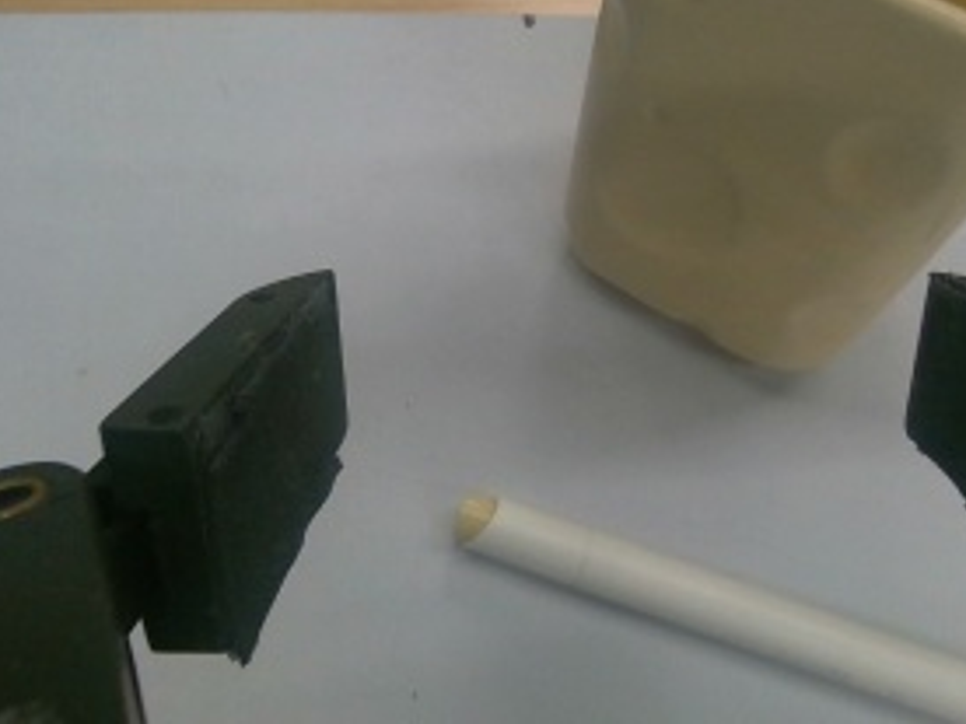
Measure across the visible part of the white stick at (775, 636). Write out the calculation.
True span ≈ 1.2 cm
Opposite edges: (769, 656), (788, 603)
Span in the image = √((788 − 769)² + (656 − 603)²) = 56 px
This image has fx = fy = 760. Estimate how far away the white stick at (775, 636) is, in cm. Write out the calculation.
Depth = focal length × true span / span in the image = 760 × 1.2 / 56 = 16.3 cm
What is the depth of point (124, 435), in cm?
6.4
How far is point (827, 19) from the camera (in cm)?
11.9
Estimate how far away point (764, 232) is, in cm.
15.9
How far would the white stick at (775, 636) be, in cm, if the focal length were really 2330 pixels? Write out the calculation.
Depth = focal length × true span / span in the image = 2330 × 1.2 / 56 = 49.9 cm
